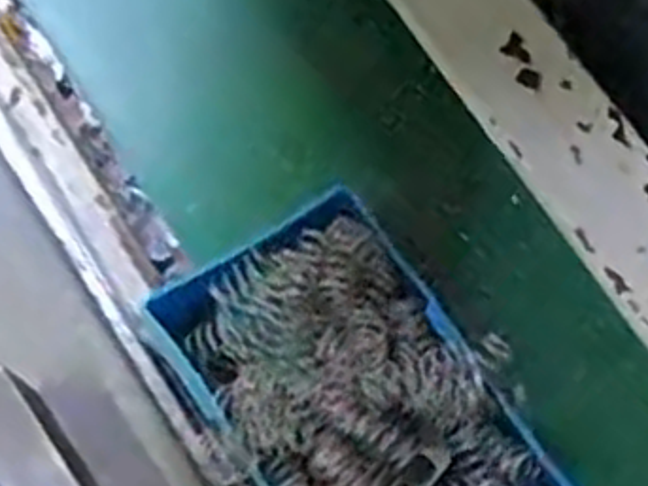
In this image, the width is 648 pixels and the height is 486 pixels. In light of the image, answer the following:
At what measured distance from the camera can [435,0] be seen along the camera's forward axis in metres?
0.399

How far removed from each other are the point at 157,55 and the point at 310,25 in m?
0.051

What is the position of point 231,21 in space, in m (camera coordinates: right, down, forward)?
(-0.029, -0.071, 0.399)

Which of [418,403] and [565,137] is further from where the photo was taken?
[565,137]

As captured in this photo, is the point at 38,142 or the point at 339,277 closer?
the point at 339,277

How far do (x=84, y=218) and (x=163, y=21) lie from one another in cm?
6.8

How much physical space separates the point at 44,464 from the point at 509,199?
0.164m

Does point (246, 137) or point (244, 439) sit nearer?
point (244, 439)

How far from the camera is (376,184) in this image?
15.27 inches

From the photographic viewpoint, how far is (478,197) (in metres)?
0.382

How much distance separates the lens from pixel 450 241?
37.4 centimetres

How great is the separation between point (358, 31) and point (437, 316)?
0.121 meters

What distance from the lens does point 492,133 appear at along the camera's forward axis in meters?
0.379

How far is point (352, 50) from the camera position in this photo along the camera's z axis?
406 mm

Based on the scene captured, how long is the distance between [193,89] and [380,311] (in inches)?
4.21

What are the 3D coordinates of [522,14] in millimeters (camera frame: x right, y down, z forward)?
(65, -76, 394)

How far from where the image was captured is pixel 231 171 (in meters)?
0.390

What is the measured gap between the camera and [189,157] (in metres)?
0.389

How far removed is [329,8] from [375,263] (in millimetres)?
109

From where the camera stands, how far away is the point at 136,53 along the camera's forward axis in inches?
15.39

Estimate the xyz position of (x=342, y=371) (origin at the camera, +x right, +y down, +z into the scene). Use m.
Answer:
(0.005, 0.035, 0.326)
